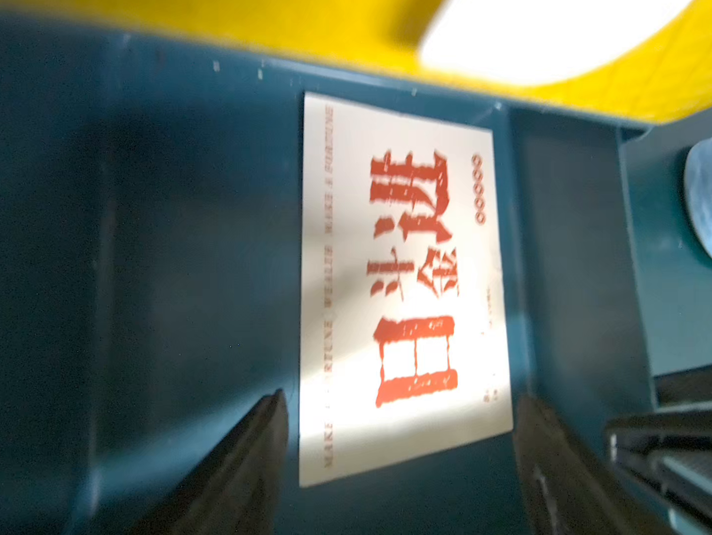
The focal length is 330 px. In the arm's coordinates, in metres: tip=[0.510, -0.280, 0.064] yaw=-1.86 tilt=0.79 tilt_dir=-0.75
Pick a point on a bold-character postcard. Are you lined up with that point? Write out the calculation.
Bold-character postcard: at (406, 275)
Spot straight below the gripper: (358, 385)
Offset right in the image ≈ 0.020 m
Offset up in the image ≈ 0.042 m
Image right, in the arm's axes = (cos(yaw), sin(yaw)) = (cos(-1.86), sin(-1.86)) = (-0.285, -0.958)
Image up, in the arm's axes = (-sin(yaw), cos(yaw)) = (0.958, -0.285)
Move = offset right * image right + offset up * image up = 0.020 * (-0.285, -0.958) + 0.042 * (0.958, -0.285) = (0.035, -0.031) m
New position = tip + move = (0.510, -0.280) + (0.035, -0.031) = (0.545, -0.311) m
Length of the move = sqrt(0.035^2 + (-0.031)^2) = 0.047 m
Lined up (within 0.02 m)? 0.047 >= 0.02, so no
